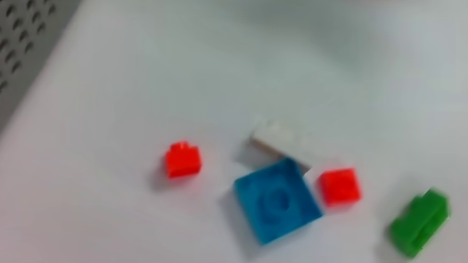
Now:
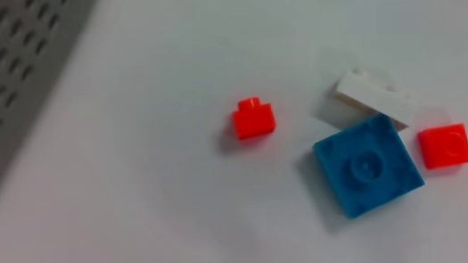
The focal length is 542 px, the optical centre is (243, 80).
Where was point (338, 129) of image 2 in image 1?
[254, 170]
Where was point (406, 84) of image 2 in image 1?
[310, 135]
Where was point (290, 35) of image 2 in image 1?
[216, 93]
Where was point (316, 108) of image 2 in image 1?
[237, 153]
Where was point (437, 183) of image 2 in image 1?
[335, 217]
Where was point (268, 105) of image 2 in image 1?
[196, 147]
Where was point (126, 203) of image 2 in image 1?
[65, 234]
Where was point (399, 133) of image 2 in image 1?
[305, 174]
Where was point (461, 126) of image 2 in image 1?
[352, 169]
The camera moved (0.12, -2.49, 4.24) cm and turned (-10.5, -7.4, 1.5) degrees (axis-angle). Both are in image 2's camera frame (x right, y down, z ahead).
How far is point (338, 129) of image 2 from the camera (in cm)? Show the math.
In image 1: (254, 170)
Lens distortion: small
With the camera's turn undone = (254, 170) rotated by (10.5, 7.4, -1.5) degrees = (325, 69)
Parallax in y = 69 - 129 = -60 px
Pixels from centre = 69 - 80 = -11 px
Depth = (focal length * move down - pixels from centre * move ahead) / parallax = (542 * (-2.49) - (-11) * 4.24) / (-60) = (-1349.58 - (-46.64)) / (-60) = -1302.94 / (-60) = 21.7 cm
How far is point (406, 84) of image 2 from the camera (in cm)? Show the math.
In image 1: (310, 135)
Lens distortion: small
With the camera's turn undone = (310, 135) rotated by (10.5, 7.4, -1.5) degrees = (383, 33)
Parallax in y = 33 - 84 = -51 px
Pixels from centre = 33 - 80 = -47 px
Depth = (focal length * move down - pixels from centre * move ahead) / parallax = (542 * (-2.49) - (-47) * 4.24) / (-51) = (-1349.58 - (-199.28)) / (-51) = -1150.3 / (-51) = 22.6 cm
